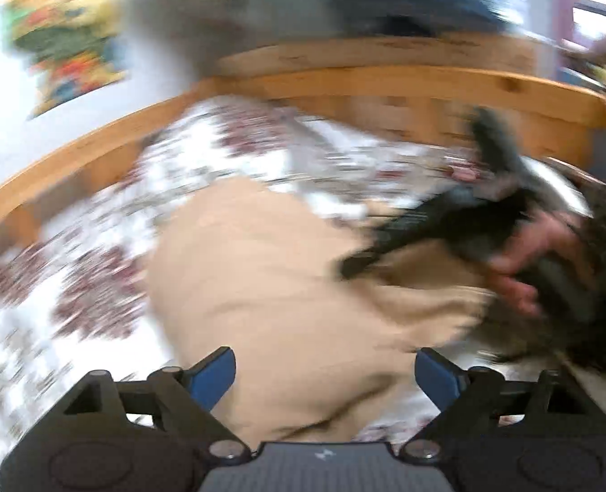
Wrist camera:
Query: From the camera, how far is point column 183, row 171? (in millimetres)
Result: Depth: 561 mm.
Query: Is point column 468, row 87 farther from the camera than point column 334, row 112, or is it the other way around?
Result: The more distant is point column 334, row 112.
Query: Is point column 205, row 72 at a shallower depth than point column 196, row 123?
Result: No
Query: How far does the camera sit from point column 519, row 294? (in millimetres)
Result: I'd say 193 mm.
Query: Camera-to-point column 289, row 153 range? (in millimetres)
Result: It's about 554 mm away.
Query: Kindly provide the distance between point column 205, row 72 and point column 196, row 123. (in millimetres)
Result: Best guess: 257 mm.
